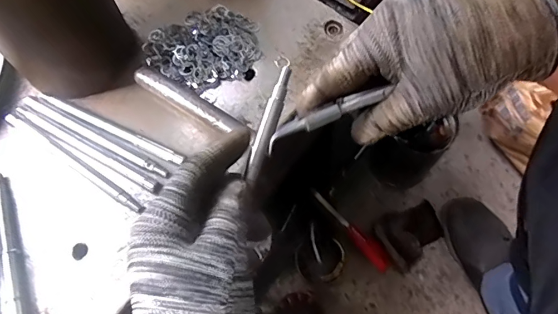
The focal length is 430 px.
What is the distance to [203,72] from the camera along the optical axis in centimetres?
42.8

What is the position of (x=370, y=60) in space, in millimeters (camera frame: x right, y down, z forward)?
(59, -62, 278)

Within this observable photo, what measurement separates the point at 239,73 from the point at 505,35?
0.819 ft

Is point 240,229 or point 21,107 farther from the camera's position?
point 21,107

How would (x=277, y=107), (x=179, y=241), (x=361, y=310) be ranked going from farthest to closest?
(x=361, y=310)
(x=277, y=107)
(x=179, y=241)

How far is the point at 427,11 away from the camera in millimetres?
266

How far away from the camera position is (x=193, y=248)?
23.8cm

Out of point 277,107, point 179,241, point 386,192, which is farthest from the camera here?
point 386,192

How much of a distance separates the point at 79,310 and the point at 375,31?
313 mm

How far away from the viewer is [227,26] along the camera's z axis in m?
0.450

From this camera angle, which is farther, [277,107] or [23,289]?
[23,289]

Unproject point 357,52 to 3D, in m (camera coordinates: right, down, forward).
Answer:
(0.051, -0.067, 0.280)

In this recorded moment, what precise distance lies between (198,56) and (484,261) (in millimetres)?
568

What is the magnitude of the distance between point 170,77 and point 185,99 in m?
0.039

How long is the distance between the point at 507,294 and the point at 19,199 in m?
0.660

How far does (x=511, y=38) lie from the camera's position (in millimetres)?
253

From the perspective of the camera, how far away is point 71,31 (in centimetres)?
37.1

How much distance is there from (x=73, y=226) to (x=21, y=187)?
6.4cm

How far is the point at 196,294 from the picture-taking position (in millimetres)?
224

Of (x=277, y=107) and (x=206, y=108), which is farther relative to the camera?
(x=206, y=108)

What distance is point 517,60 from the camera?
0.258 meters

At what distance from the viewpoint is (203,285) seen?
226 millimetres

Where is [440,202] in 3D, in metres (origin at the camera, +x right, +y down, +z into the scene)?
(0.309, 0.088, 0.827)
